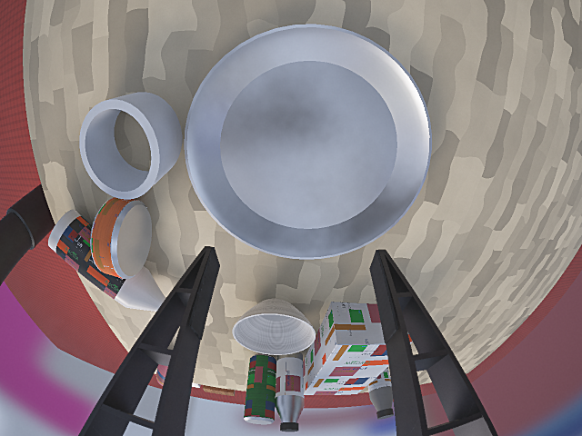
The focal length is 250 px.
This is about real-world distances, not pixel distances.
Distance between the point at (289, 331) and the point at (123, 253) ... 25.7 cm
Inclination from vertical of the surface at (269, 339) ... 32 deg
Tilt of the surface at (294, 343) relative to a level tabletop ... 63 deg
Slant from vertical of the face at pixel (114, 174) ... 0 deg
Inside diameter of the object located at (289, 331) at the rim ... 10.7 cm
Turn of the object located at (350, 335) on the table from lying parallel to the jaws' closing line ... 81 deg
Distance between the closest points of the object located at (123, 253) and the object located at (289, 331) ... 13.3 cm
